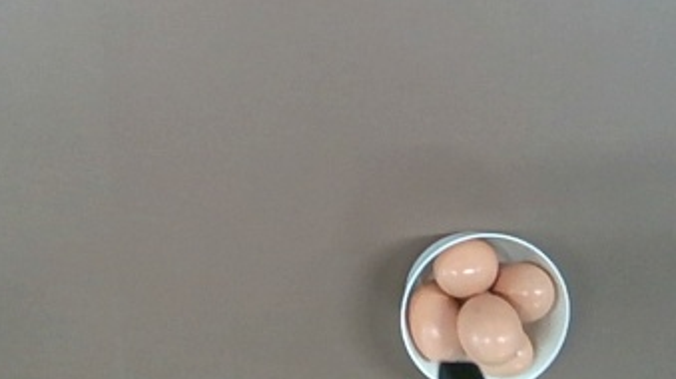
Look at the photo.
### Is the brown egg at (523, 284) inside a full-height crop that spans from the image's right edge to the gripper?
yes

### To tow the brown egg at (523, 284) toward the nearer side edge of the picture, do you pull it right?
yes

